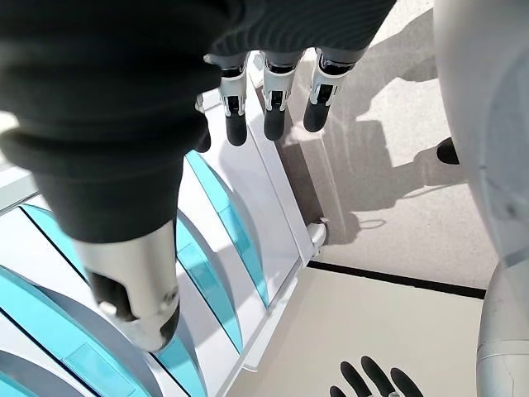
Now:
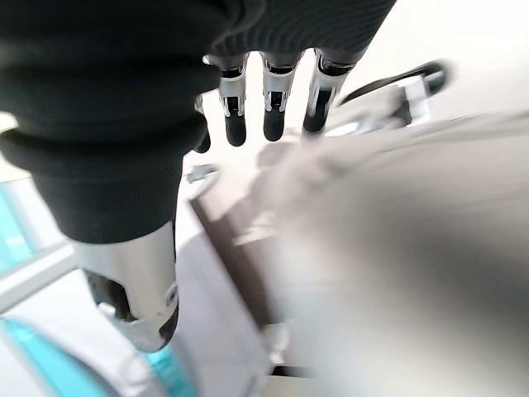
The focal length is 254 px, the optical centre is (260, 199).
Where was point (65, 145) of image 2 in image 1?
on the gripper
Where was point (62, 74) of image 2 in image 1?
on the gripper
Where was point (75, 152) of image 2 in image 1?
on the gripper
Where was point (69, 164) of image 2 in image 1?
on the gripper
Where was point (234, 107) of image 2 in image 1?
on the gripper
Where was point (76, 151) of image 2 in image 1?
on the gripper
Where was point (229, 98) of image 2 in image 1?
on the gripper
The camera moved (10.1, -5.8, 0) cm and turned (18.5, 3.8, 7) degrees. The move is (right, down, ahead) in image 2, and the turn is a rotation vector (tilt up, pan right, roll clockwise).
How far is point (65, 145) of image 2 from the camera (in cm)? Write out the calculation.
Same point in image 1: it moves with the camera, so can't triangulate
Depth by eye ≈ 4.8 cm
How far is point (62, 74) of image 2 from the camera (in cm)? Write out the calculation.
Same point in image 1: it moves with the camera, so can't triangulate
Depth by eye ≈ 4.2 cm
